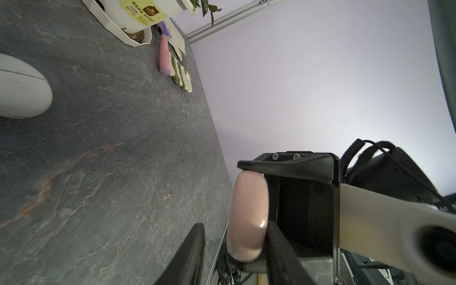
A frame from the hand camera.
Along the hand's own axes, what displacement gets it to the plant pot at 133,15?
Left: 6.4 inches; up: 5.7 inches; forward: 10.6 inches

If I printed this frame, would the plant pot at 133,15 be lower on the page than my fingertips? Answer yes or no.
No

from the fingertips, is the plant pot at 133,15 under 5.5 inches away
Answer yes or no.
No

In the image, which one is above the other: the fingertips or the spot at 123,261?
The fingertips

